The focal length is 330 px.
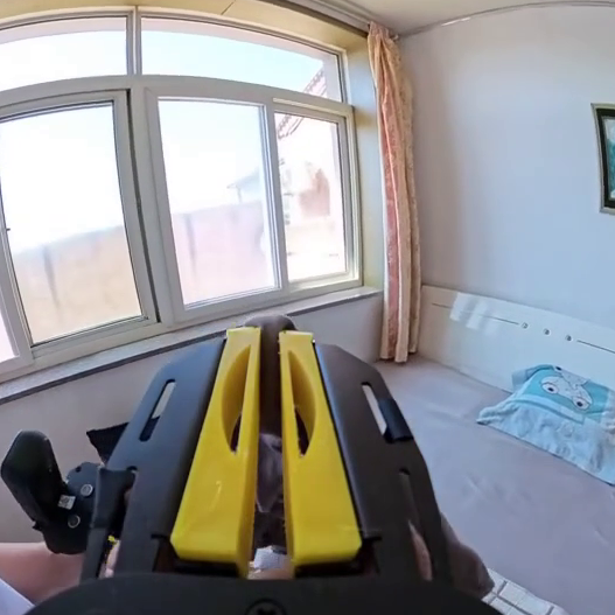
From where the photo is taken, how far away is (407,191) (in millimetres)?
2331

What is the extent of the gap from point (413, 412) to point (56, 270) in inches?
84.35

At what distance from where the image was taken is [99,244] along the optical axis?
150.6 centimetres

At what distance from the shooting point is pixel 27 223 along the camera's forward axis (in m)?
1.236

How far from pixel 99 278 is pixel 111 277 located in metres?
0.064

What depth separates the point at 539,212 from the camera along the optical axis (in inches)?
72.22

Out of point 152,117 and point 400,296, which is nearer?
point 152,117

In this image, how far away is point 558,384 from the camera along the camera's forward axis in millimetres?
1636

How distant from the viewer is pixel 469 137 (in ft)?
6.840

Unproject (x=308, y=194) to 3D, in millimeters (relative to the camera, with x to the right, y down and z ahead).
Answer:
(18, -836, 2379)

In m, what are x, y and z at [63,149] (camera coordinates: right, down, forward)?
(-1.197, -0.876, 1.306)

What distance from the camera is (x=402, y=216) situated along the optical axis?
230.3 cm

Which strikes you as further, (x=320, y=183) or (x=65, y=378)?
(x=320, y=183)

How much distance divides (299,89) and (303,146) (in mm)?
471

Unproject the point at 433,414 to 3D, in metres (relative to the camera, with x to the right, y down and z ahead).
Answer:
(0.763, 0.608, 1.803)

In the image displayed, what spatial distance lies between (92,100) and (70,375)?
1427 millimetres

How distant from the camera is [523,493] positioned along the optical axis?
1138mm

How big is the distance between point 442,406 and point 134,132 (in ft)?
7.794

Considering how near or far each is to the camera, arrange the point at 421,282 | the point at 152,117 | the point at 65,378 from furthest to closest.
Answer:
1. the point at 421,282
2. the point at 152,117
3. the point at 65,378

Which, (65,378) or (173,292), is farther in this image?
(173,292)

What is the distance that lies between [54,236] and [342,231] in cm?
201.1

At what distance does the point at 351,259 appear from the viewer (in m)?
2.668

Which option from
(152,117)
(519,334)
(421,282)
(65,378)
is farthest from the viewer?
(421,282)
